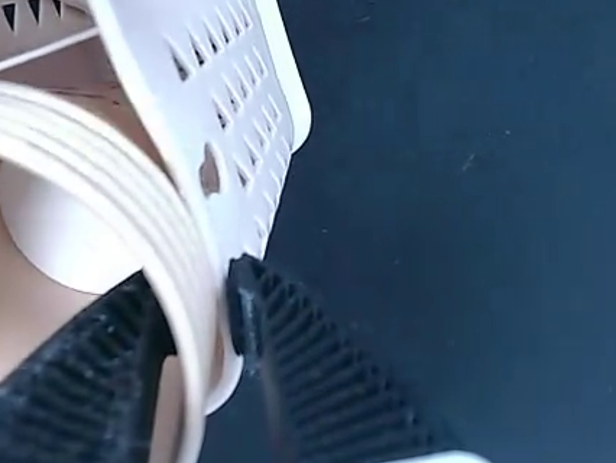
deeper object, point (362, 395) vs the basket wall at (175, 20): The basket wall at (175, 20)
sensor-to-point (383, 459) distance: 9 cm
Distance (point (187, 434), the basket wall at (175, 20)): 9 cm
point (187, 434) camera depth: 12 cm
